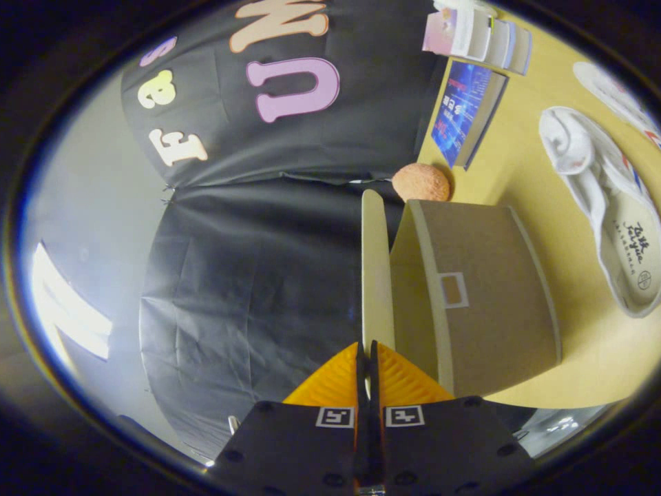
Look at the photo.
Q1. In terms of distance from the camera, does the point at x=506, y=381 exceed the point at x=270, y=146? (Y/N)
A1. N.

Q2. Does the gap between the lens and the point at x=485, y=242 exceed 0.33 meters? (Y/N)
A2. N.

Q3. The point at x=280, y=319 is how far from the camera?
A3. 0.707 meters.

Q4. Please report the distance between the lens and the point at x=237, y=145.
A4. 0.820 meters.

Q5. If I'm looking through this camera, how far away is the point at x=354, y=350?
A5. 0.128 meters.

